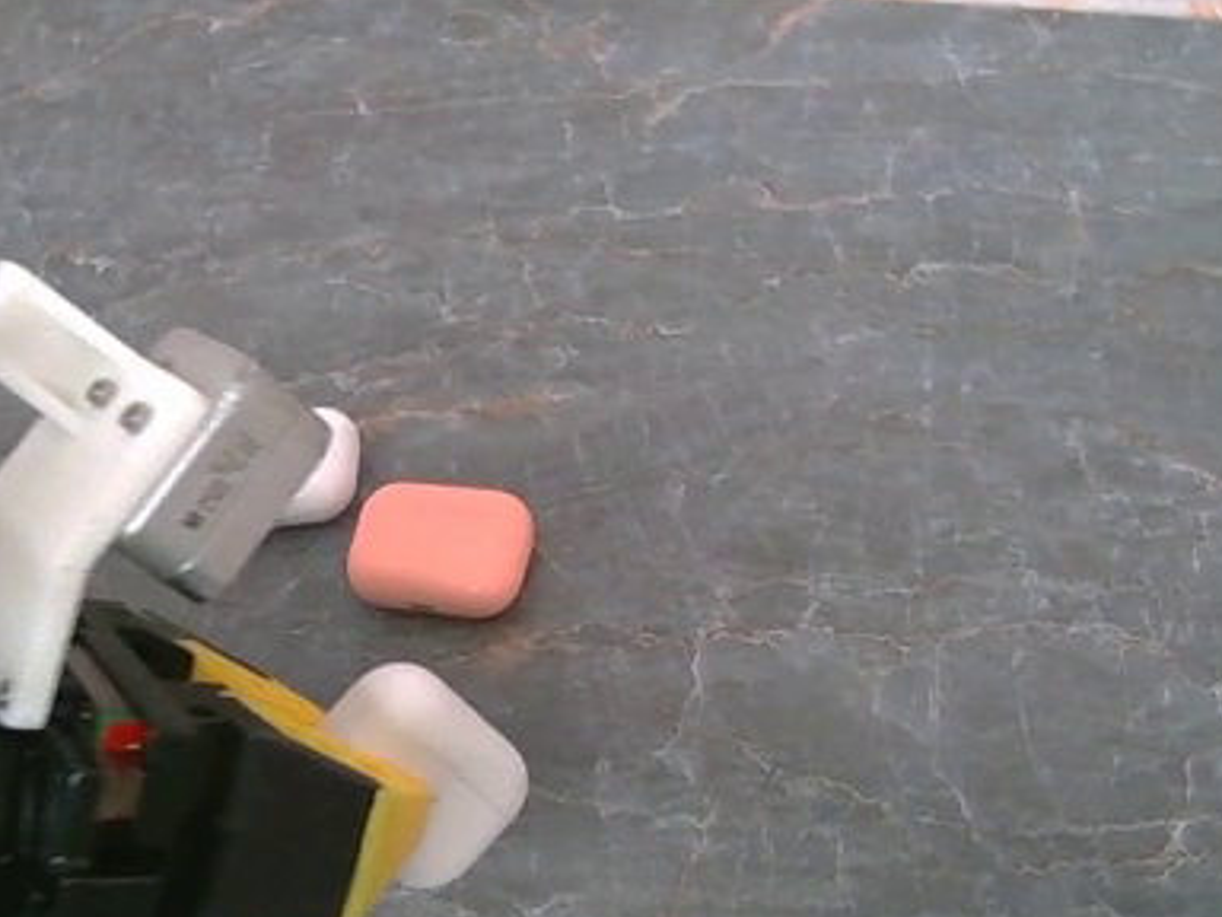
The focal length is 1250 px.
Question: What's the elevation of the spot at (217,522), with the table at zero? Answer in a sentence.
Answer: Measured up from the table, the spot at (217,522) is at 17.4 cm.

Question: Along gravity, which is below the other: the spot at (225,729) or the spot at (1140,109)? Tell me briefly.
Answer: The one that's lower is the spot at (1140,109).

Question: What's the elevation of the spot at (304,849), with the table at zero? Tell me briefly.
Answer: The spot at (304,849) is 11.8 cm above the table.

